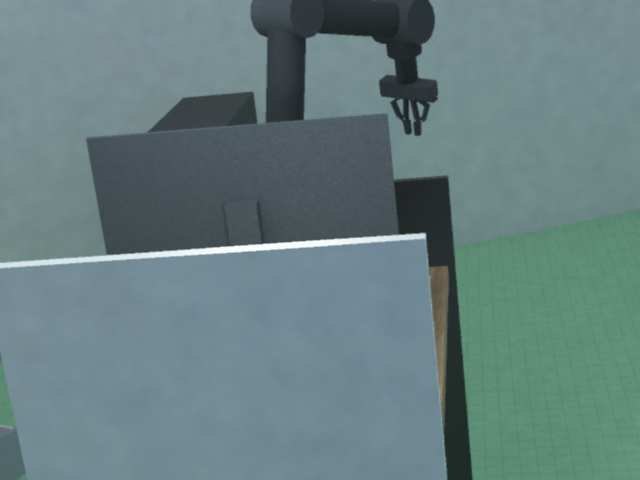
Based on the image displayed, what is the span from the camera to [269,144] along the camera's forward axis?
6.518 ft

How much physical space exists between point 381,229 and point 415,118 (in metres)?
0.555

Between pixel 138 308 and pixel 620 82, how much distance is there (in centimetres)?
383.1

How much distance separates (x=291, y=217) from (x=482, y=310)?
7.841 feet

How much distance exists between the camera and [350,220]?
79.17 inches

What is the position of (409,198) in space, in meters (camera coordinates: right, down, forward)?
(0.191, -0.089, 2.548)

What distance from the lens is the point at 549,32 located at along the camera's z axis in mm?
4850

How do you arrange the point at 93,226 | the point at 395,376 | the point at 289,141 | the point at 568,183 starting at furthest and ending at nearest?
the point at 568,183 → the point at 93,226 → the point at 289,141 → the point at 395,376

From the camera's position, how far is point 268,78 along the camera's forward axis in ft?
7.229

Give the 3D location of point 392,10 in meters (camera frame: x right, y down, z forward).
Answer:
(0.143, -0.452, 2.345)

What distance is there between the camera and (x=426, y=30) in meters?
2.395

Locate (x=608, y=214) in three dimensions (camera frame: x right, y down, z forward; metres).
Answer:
(1.249, -0.110, 5.159)

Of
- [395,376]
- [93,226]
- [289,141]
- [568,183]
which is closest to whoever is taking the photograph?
[395,376]

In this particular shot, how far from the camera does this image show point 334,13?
2234mm

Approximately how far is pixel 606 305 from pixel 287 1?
2.436 metres

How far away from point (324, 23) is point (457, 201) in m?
2.791

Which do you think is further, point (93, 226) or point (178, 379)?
point (93, 226)

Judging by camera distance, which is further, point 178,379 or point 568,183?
point 568,183

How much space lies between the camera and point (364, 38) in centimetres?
464.8

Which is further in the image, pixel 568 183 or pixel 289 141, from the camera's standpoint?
pixel 568 183

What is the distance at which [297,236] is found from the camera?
2.033 meters

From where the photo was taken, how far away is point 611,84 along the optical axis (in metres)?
4.990

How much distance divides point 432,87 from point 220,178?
0.617 metres
